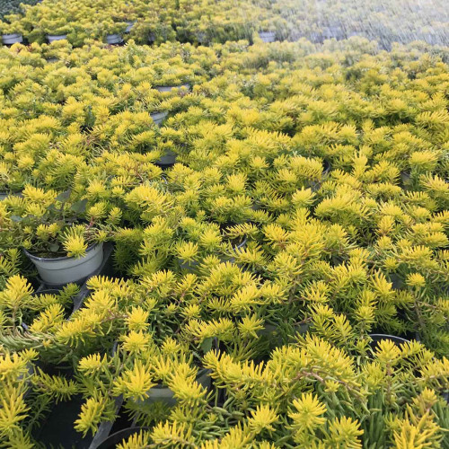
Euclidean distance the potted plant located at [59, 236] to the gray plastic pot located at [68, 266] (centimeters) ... 6
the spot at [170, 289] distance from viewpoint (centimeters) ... 83
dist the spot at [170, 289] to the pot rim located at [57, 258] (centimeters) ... 24
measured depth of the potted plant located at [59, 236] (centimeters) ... 95
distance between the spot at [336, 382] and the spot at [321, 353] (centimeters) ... 4
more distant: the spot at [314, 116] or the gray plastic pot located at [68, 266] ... spot at [314, 116]
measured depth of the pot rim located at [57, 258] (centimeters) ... 97
